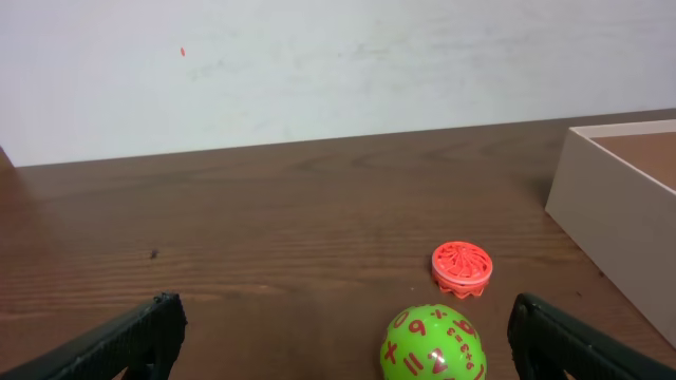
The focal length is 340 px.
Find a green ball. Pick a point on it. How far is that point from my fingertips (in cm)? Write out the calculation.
Where the fingertips would meet: at (337, 312), depth ≈ 9.5 cm
Green ball: at (430, 349), depth ≈ 19.7 cm
Forward = object depth - fingertip depth = 19.7 - 9.5 = 10.2 cm
Right of the fingertips ≈ 5.2 cm
Down from the fingertips ≈ 5.8 cm
Distance = √(forward² + right² + down²) = √(10.2² + 5.2² + 5.8²) = 12.8 cm
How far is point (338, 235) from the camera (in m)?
0.385
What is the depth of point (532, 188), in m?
0.436
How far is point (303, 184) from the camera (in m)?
0.487
